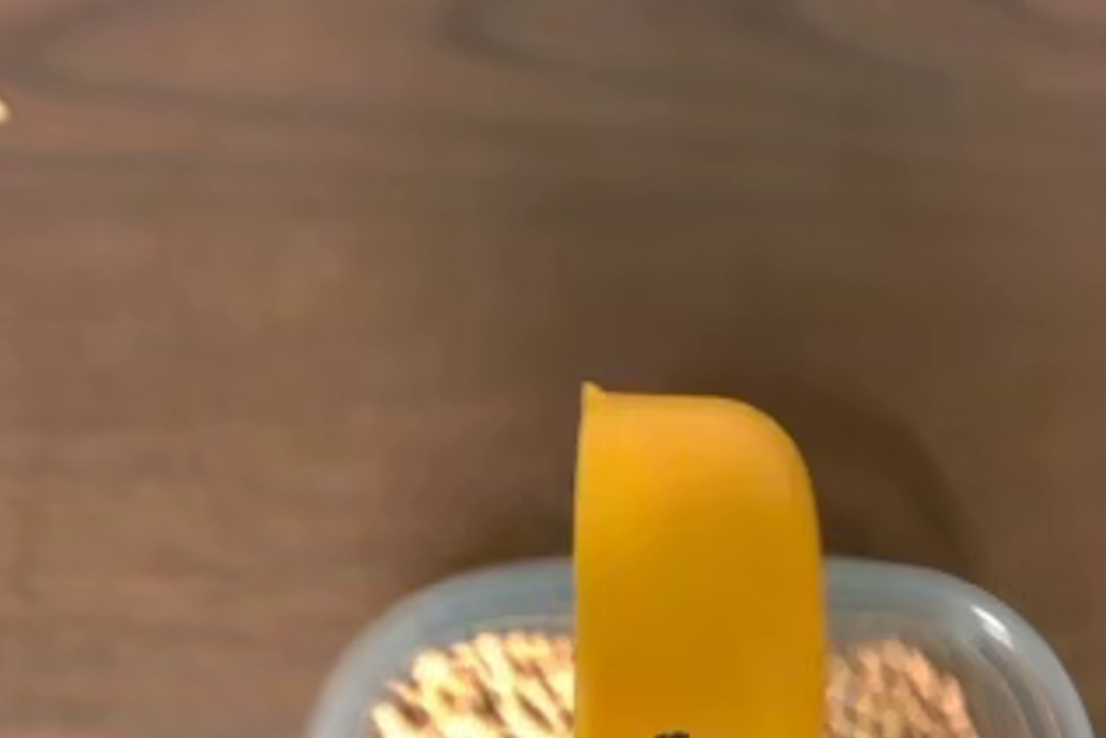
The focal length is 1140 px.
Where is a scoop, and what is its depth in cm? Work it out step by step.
Pixel: (698, 515)
Edges: (575, 617), (824, 617)
Apparent size = 824 - 575 = 249 px
Actual size ≈ 2.9 cm
Distance from the camera = focal length * actual size / apparent size = 1140 * 2.9 / 249 = 13.3 cm
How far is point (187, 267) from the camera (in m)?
0.32
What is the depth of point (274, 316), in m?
0.32
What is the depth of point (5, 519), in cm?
29.7
